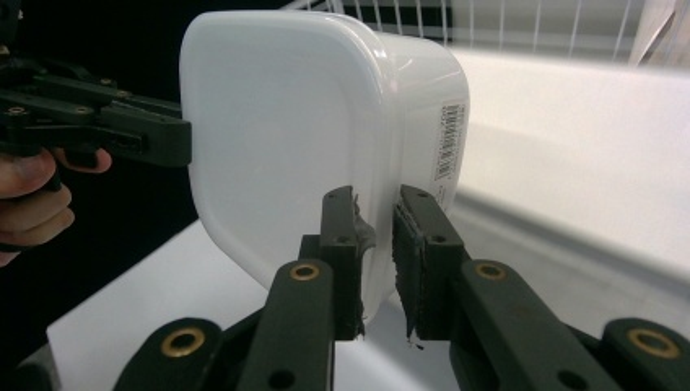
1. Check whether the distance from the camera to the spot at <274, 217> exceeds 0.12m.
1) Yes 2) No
1)
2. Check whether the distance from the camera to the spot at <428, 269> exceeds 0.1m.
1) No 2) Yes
1)
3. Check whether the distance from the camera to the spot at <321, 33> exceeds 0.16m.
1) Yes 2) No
2)
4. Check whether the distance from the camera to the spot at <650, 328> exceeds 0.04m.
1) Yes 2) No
1)
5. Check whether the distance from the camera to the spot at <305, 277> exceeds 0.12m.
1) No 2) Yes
1)
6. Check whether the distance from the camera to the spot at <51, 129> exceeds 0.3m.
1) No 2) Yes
1)
